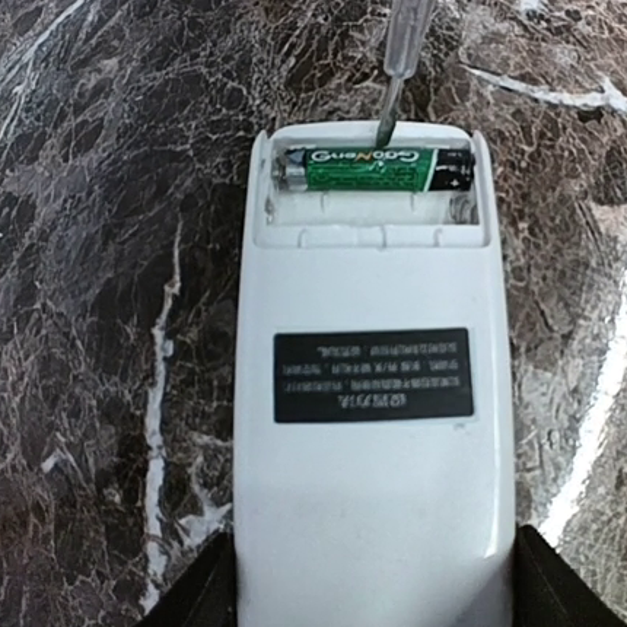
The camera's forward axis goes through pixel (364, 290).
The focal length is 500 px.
Q: If the camera's axes are x right, y down, z forward, what are the coordinates of the black label relative to the camera, in cm?
A: (0.8, 1.6, 9.1)
Q: so where's the battery relative to the camera? x, y, z please, in cm, axes x right, y down, z forward.
A: (-1.2, -2.8, 11.0)
